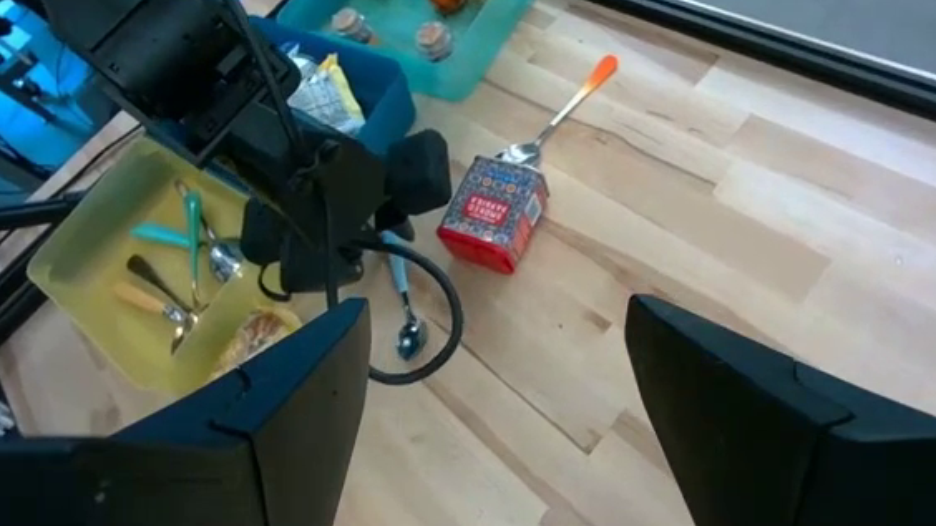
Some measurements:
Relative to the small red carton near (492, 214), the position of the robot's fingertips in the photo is lower.
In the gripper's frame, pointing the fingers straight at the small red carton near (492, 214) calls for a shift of 2 centimetres to the right and 8 centimetres down.
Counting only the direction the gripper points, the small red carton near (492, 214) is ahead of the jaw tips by 32 centimetres.
